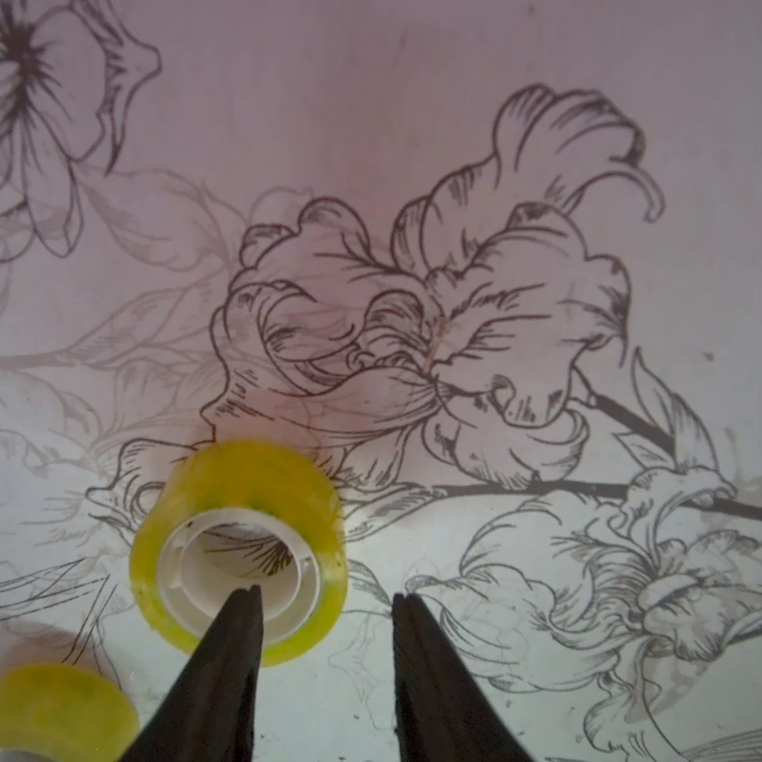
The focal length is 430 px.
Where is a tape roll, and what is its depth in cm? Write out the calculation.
Location: (248, 498)
Edge pixels: (138, 532), (346, 567)
Size in pixels = √((346 − 138)² + (567 − 532)²) = 211 px
True size ≈ 4.4 cm
Distance from the camera = focal length × true size / size in pixels = 430 × 4.4 / 211 = 9.0 cm
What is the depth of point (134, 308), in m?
0.092
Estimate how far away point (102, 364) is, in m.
0.096
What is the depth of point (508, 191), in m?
0.085
